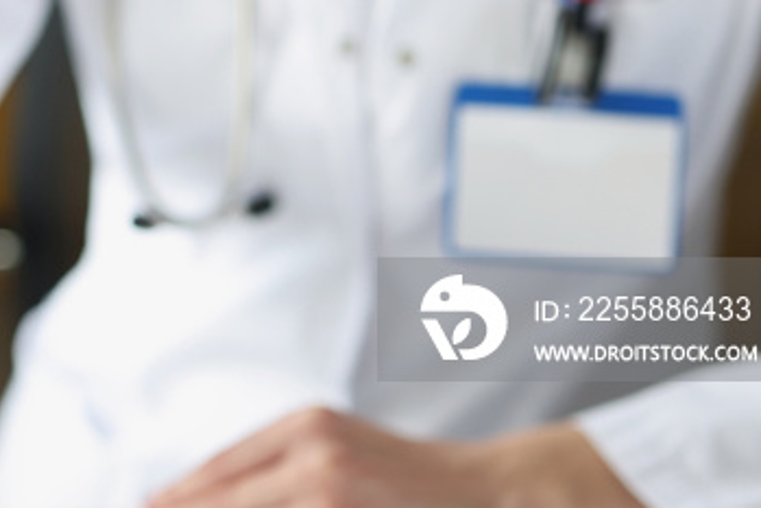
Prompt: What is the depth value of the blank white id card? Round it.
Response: Approximately 102 cm.

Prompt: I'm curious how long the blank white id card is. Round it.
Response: It measures roughly 10 cm.

